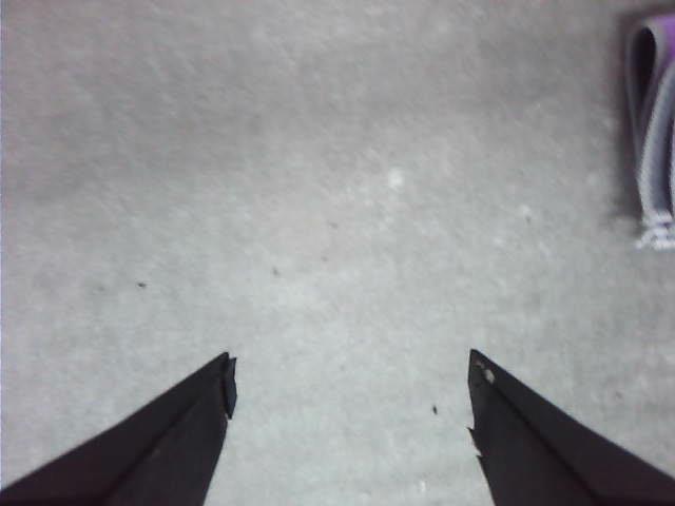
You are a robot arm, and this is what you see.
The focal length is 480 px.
Question: I want to know how far the spot at (225, 425) is from the camera. Reply in plain English.
Answer: It's 116 mm away.

Question: In the actual world, the cloth seen at (654, 137) is how far from the spot at (377, 419)? Reply in plain English.
Answer: Looks like 224 mm.

Question: What's the distance to the spot at (377, 419) from the camera position? Reply in plain English.
Answer: 287 mm from the camera.

